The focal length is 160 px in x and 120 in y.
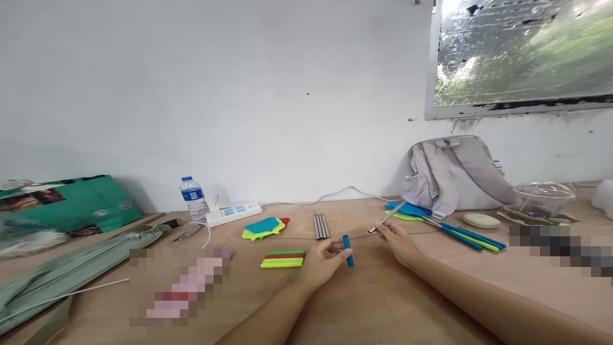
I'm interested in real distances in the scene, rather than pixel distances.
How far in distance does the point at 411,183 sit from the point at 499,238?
0.915ft

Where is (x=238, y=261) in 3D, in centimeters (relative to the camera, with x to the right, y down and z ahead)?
(-16.5, 29.1, 40.0)

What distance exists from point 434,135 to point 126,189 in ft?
4.547

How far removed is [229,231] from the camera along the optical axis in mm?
556

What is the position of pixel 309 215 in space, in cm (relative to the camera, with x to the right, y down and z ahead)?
(1.2, 21.5, 60.8)

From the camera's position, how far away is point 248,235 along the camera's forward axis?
19.58 inches

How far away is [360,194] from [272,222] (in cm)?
41.7

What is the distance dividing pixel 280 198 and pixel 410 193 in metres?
0.541

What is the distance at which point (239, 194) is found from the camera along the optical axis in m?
0.750

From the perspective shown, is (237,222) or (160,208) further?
(160,208)

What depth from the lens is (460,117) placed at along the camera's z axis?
695 millimetres

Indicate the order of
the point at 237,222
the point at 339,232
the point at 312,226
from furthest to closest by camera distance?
the point at 237,222 → the point at 312,226 → the point at 339,232

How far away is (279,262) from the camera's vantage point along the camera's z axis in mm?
369

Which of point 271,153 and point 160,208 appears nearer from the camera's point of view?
point 271,153

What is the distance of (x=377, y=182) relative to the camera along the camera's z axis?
28.11 inches

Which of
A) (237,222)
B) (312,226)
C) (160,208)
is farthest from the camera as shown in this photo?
(160,208)

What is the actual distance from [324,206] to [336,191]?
10.7 cm

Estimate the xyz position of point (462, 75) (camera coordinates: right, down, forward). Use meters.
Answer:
(6.202, -5.089, 6.169)

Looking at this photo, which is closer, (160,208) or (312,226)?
(312,226)

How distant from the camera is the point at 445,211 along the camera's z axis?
1.600 feet

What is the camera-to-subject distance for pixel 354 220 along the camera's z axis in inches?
21.11

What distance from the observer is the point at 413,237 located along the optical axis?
0.414 meters

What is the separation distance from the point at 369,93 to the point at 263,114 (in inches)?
16.52
